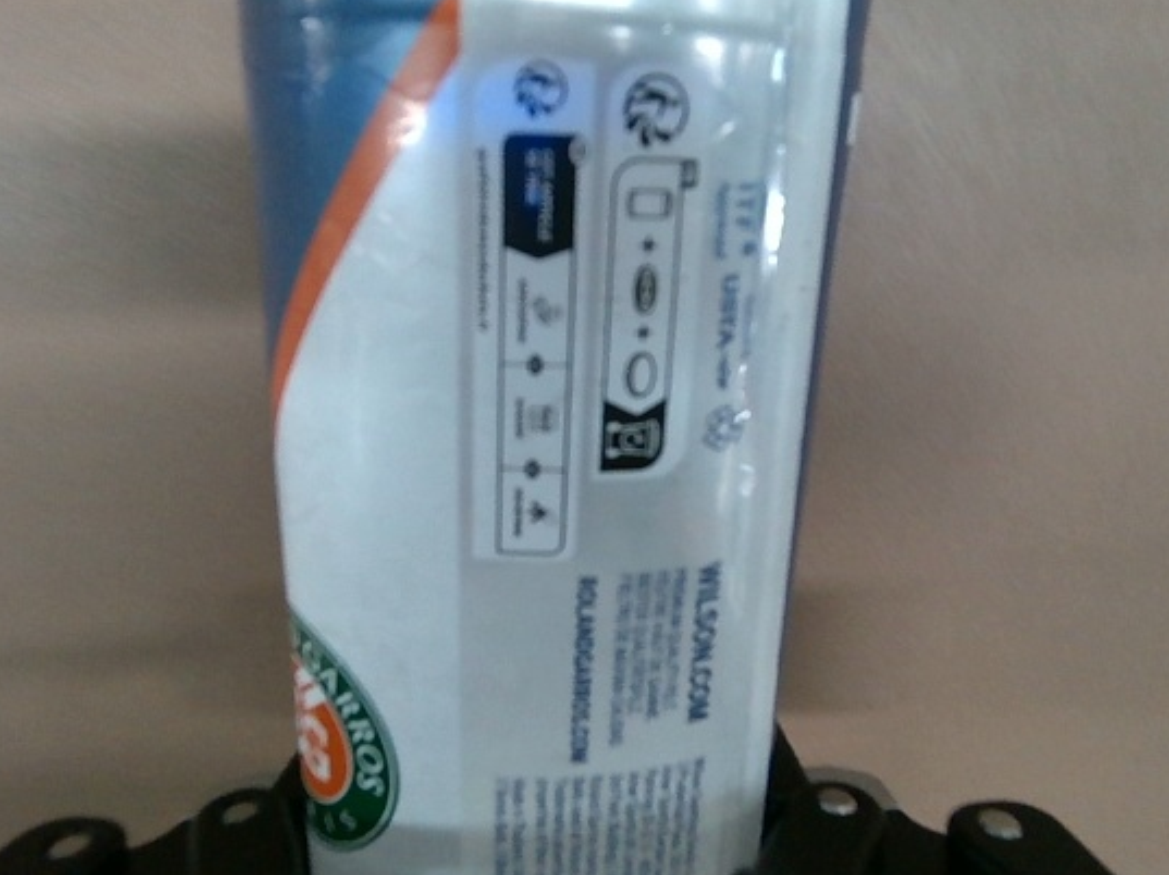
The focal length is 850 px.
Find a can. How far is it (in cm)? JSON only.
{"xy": [551, 109], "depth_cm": 7.4}
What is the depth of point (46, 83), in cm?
13.3
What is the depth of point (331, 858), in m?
0.10
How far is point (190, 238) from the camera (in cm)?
13.9
